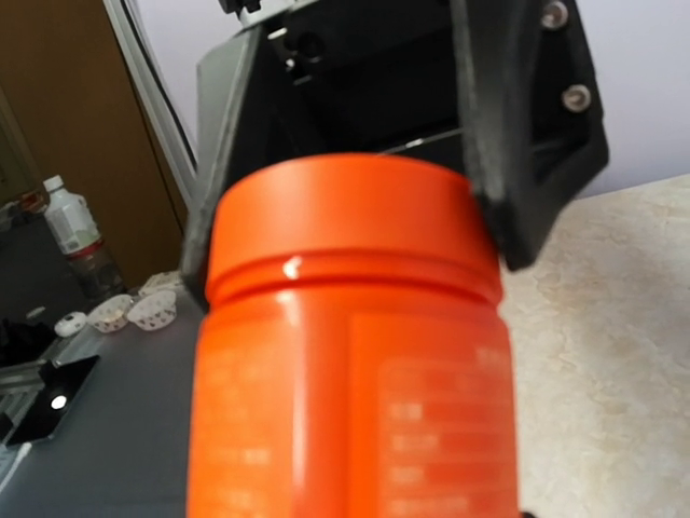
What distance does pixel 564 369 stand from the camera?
0.426 metres

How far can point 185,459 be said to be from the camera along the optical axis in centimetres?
46.9

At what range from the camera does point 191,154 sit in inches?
29.63

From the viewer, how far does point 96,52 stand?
1.182 m

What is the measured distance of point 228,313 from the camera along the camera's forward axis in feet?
0.249

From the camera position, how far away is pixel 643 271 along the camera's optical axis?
0.505m

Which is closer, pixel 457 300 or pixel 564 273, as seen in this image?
pixel 457 300

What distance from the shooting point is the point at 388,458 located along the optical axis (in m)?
0.060

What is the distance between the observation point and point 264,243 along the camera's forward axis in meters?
0.074

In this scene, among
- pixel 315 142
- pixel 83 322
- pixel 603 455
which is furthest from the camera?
pixel 83 322

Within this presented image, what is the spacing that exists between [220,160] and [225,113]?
1.4cm

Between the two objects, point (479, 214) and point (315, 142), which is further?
point (315, 142)

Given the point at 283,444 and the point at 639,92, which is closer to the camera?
the point at 283,444

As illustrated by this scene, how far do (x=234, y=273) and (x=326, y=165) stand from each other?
20 millimetres

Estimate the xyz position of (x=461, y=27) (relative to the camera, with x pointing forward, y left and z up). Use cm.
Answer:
(9.2, -2.2, 4.1)

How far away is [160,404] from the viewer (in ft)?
1.846

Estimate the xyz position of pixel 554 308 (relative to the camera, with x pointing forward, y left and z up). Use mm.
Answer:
(504, -206, -46)

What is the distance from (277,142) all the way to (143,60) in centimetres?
64.9

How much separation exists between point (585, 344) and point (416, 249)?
0.429 metres

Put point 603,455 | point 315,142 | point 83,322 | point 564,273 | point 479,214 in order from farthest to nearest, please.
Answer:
point 83,322 > point 564,273 > point 603,455 > point 315,142 > point 479,214

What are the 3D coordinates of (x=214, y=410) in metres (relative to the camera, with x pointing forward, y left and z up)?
(0.072, 0.017, -0.020)

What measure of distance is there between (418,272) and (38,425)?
655 mm

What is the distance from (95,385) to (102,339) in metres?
0.131
